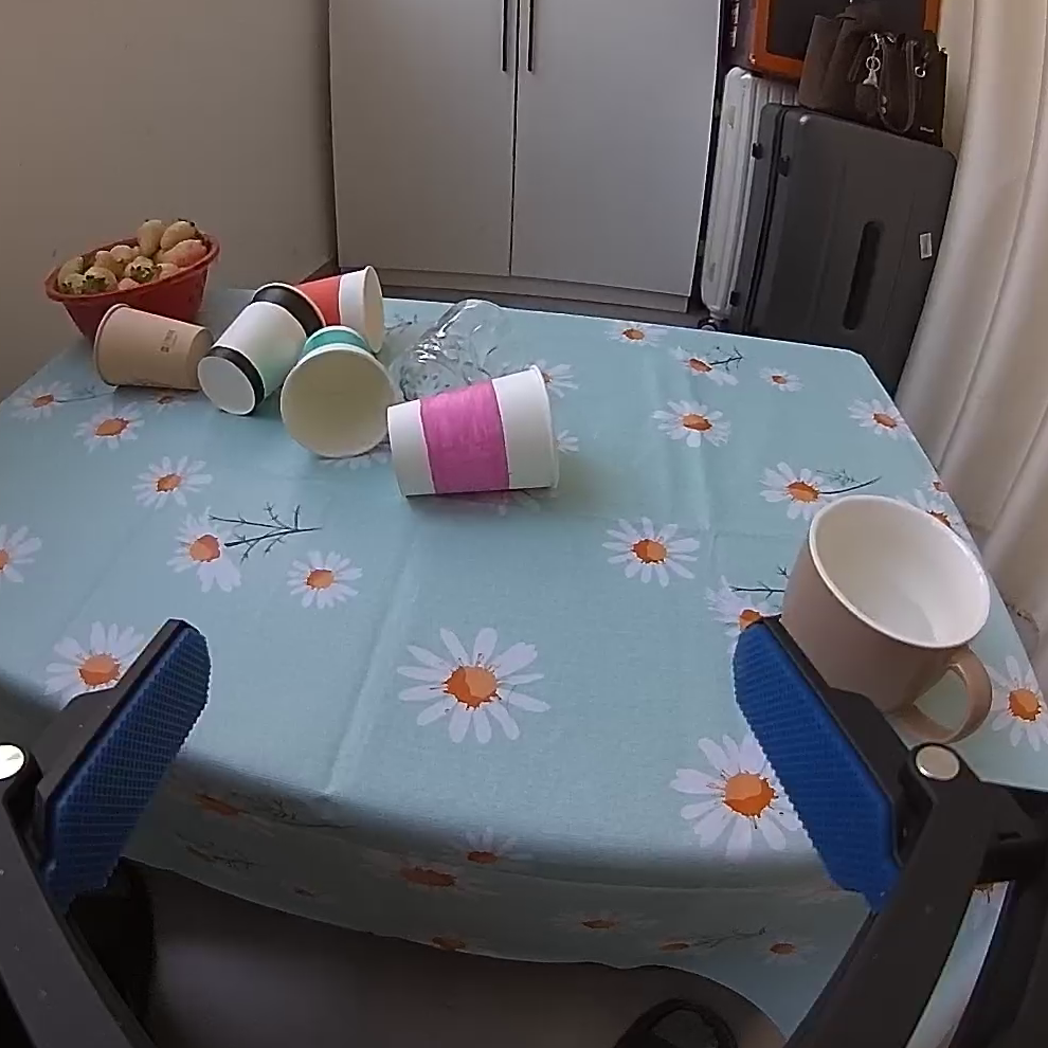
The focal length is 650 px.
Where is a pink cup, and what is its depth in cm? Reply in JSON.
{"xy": [471, 434], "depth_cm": 36.0}
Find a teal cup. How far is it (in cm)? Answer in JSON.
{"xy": [336, 397], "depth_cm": 41.0}
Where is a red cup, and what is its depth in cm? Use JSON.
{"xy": [349, 296], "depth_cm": 51.0}
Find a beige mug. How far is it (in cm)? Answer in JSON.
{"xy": [889, 603], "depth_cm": 28.3}
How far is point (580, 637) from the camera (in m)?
0.306
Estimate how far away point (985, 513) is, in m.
0.912
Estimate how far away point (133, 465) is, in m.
0.416
